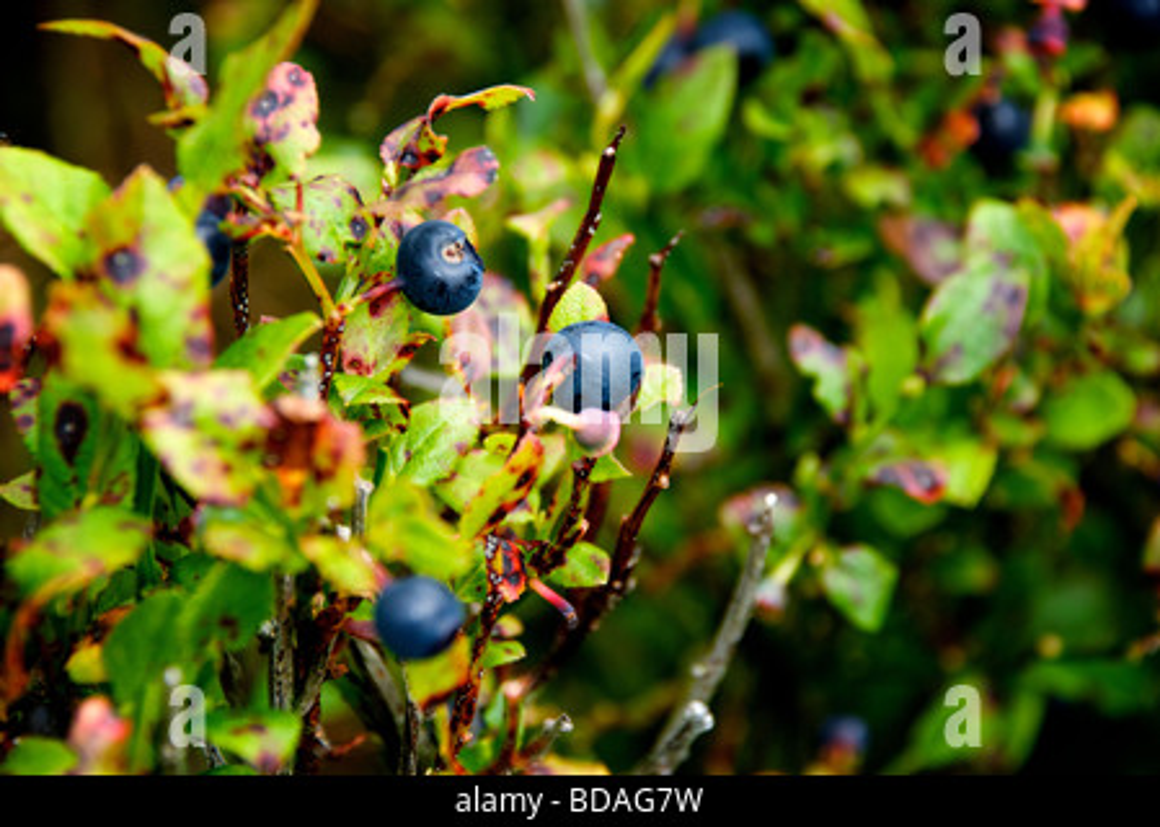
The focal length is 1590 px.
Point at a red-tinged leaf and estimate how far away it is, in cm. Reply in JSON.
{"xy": [151, 60], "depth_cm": 12.2}
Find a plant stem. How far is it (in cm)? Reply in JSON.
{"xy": [714, 660], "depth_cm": 15.8}
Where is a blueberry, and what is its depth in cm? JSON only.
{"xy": [595, 365], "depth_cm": 12.5}
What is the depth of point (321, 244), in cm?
12.7
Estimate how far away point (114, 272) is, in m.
0.110
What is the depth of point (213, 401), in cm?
10.6
